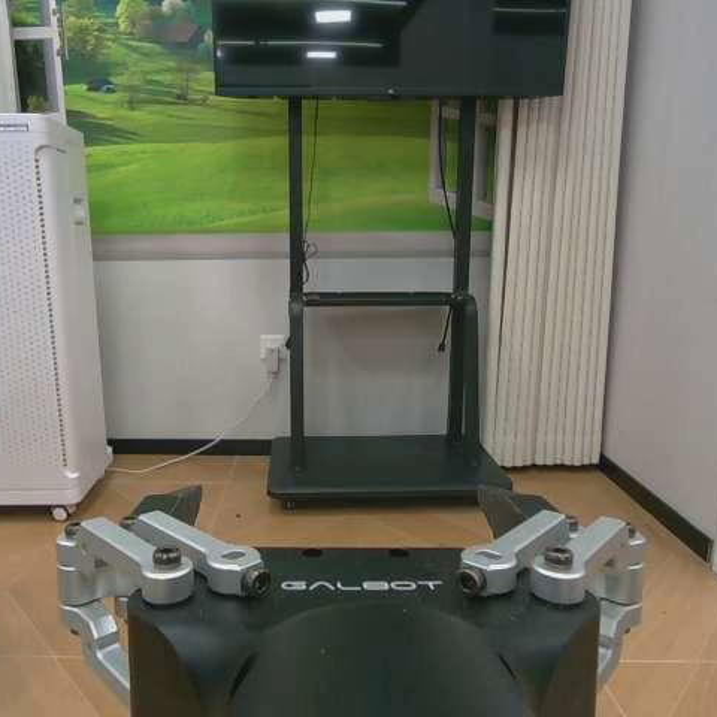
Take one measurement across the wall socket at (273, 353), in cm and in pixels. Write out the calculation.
Real size ≈ 13.9 cm
Edge pixels: (273, 335), (273, 375)
Size in the image = 375 − 335 = 40 px
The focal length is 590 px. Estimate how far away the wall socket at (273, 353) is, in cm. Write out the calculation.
Distance = focal length × real size ÷ size in the image = 590 × 13.9 ÷ 40 = 205.0 cm
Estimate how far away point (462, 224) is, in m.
1.814
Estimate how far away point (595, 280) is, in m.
1.810
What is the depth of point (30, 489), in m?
1.585
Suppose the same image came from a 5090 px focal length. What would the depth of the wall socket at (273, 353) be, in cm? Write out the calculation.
Distance = focal length × real size ÷ size in the image = 5090 × 13.9 ÷ 40 = 1768.8 cm
